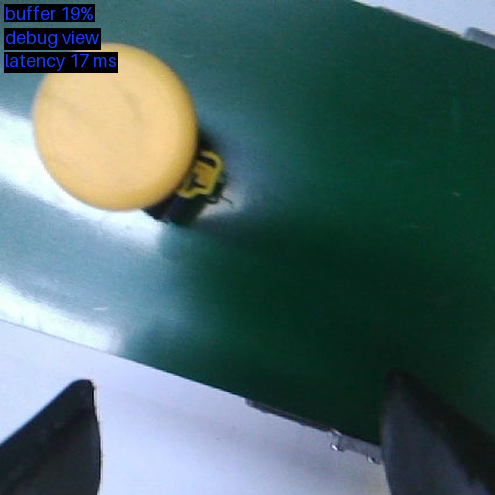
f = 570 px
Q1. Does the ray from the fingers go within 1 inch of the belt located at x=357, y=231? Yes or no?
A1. No.

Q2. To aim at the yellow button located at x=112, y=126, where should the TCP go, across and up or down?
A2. Left: 1.3 inches, up: 2.1 inches.

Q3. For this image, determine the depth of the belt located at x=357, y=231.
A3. 8.3 inches.

